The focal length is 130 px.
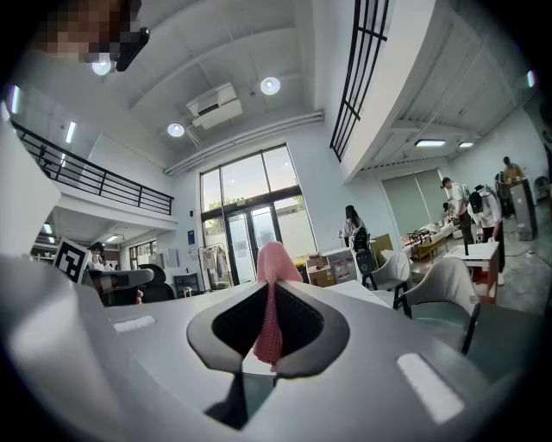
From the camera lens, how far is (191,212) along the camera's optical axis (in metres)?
3.810

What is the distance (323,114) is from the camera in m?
3.115

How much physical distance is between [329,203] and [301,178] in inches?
39.30

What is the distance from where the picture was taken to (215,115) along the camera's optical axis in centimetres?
286.6

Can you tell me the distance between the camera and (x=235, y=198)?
3.926 metres

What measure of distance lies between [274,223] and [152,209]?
4000mm

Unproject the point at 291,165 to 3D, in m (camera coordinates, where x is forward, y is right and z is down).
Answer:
(3.744, 0.520, -1.567)

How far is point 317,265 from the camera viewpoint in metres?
2.579

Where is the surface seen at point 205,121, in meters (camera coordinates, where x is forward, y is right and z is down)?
(2.944, -1.931, -2.711)

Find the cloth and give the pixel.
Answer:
(271, 302)

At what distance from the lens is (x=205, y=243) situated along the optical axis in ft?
12.598

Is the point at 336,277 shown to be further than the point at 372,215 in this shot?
No

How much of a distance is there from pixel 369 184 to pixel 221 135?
482.6cm

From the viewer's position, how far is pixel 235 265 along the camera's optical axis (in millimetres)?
3545

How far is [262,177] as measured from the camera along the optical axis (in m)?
3.870

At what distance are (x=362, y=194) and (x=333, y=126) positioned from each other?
1952mm

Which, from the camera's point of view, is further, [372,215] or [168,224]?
[168,224]

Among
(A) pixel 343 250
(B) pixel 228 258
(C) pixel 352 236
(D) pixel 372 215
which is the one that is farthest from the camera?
(B) pixel 228 258
